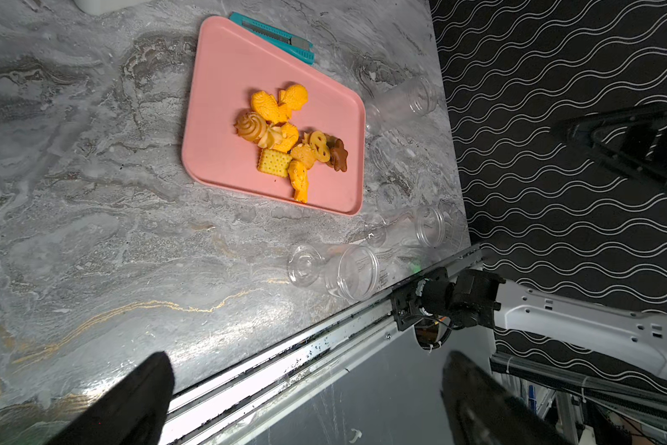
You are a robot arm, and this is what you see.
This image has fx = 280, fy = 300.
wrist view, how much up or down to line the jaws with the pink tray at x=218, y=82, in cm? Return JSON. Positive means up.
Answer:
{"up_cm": 6.2}
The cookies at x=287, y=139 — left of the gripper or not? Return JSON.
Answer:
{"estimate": true}
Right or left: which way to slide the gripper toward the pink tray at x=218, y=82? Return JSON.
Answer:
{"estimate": "left"}
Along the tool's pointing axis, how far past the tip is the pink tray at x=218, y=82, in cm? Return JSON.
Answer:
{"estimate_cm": 34.5}
